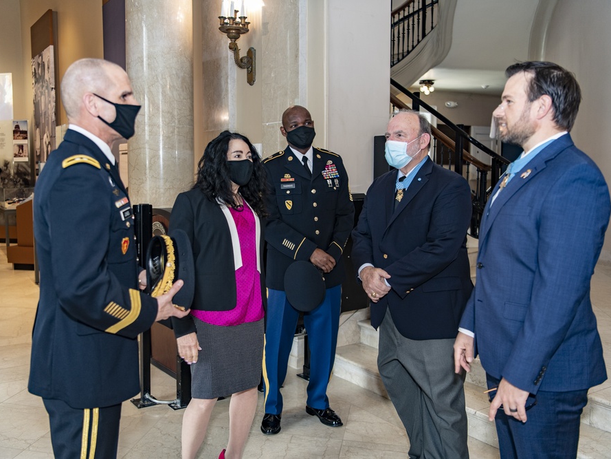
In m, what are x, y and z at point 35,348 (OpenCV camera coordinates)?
(-0.75, 0.33, 1.60)

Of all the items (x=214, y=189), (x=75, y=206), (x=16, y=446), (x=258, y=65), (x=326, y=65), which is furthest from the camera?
(x=258, y=65)

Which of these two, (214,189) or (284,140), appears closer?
(214,189)

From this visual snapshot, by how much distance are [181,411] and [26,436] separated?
0.85 meters

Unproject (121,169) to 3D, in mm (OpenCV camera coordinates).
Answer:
(-2169, -704, 6805)

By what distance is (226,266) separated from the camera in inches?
91.2

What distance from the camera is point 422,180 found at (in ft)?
8.17

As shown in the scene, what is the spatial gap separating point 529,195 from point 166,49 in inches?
187

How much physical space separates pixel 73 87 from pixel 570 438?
5.54 ft

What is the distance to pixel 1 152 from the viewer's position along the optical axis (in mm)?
12846

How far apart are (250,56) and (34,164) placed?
918 cm

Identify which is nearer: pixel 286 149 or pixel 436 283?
pixel 436 283

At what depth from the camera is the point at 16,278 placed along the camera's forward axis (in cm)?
799

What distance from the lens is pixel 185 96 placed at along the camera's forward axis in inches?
227

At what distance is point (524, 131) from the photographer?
168 centimetres

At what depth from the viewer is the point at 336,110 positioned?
4503 millimetres

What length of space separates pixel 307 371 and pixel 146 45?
11.5 feet

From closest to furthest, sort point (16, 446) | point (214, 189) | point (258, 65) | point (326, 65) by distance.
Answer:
point (214, 189) → point (16, 446) → point (326, 65) → point (258, 65)

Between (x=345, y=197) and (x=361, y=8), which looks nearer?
(x=345, y=197)

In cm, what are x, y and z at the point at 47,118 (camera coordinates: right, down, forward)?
(-509, -218, 1136)

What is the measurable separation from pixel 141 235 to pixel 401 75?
382 inches

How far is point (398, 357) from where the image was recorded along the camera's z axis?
2554mm

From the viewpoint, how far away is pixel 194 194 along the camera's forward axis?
2.37 meters
